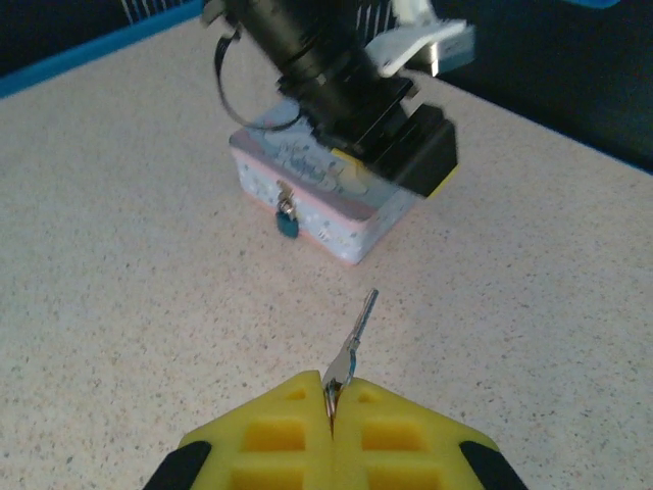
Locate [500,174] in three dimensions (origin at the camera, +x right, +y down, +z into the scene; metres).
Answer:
(0.214, -0.093, 0.494)

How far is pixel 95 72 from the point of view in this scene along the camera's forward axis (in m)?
0.608

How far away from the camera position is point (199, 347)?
35.3 cm

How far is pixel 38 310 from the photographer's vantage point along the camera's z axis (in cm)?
37.1

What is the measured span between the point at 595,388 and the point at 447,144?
250mm

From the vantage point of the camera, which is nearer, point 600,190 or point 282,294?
point 282,294

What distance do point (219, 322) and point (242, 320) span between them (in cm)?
2.1

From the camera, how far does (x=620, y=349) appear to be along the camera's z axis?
361mm

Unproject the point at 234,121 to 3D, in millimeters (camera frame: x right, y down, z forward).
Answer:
(-128, -173, 542)

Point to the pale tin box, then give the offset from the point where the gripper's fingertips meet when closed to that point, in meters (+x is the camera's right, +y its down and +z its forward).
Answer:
(352, 227), offset (0.020, -0.054, 0.263)

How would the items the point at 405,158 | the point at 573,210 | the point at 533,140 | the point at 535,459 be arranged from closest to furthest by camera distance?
the point at 405,158, the point at 535,459, the point at 573,210, the point at 533,140

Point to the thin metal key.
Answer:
(355, 335)

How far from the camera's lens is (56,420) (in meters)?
0.315

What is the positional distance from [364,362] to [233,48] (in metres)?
0.563

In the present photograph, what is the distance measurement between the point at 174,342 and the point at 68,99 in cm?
43.3

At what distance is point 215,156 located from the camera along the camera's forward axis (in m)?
0.501

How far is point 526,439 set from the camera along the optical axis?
1.032ft

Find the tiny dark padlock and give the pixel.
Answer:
(287, 219)

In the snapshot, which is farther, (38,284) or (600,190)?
(600,190)

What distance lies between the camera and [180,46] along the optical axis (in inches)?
25.90
